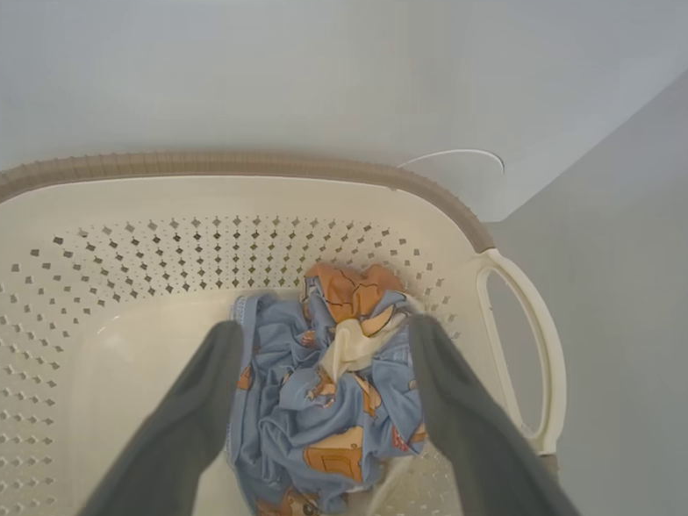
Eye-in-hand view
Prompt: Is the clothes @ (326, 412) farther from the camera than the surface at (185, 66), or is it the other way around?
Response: the clothes @ (326, 412)

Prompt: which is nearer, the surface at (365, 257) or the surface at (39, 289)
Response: the surface at (39, 289)

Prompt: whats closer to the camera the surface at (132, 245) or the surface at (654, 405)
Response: the surface at (132, 245)

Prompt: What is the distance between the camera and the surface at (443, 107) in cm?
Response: 25.8 cm

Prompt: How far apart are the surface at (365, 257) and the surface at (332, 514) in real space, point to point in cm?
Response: 18.7 cm

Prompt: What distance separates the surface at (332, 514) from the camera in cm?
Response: 29.1 cm

